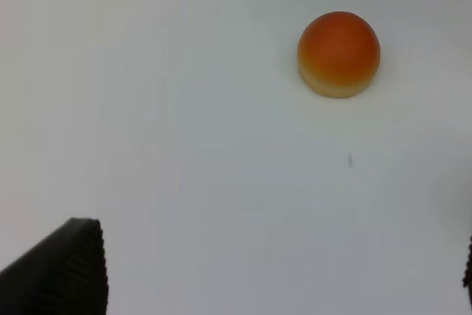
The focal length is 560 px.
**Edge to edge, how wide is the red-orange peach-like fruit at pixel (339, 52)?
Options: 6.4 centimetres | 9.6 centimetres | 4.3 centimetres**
6.4 centimetres

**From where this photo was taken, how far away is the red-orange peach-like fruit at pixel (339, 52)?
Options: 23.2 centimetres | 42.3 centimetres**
42.3 centimetres

